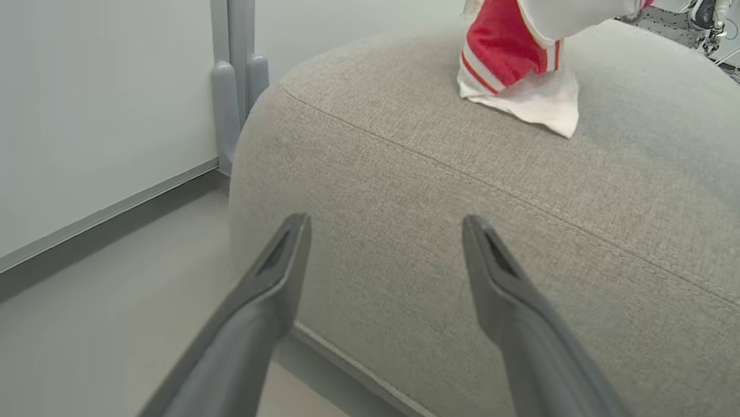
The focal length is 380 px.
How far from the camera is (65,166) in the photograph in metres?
0.438

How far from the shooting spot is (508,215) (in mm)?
241

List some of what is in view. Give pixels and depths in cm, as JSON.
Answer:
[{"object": "seat", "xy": [577, 250], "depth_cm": 22.7}, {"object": "upright post", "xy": [230, 54], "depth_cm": 57.8}]

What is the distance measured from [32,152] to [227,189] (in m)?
0.321

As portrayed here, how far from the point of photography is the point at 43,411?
373mm

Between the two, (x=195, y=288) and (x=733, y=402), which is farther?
(x=195, y=288)

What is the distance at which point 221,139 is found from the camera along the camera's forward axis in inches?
24.51

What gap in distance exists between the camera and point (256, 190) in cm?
33.2

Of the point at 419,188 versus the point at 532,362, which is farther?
the point at 419,188

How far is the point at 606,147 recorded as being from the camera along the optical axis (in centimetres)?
26.6

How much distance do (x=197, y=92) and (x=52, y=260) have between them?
0.306m

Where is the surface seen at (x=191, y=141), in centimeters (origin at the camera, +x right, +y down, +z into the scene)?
(-27.3, -10.4, 58.3)

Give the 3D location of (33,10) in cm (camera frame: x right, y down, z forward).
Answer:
(-31.9, -18.8, 34.6)

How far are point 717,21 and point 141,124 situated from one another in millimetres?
2701

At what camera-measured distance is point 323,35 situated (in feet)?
2.429

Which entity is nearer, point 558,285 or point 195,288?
point 558,285

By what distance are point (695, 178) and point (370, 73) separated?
0.824 ft

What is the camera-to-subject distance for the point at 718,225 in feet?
0.745
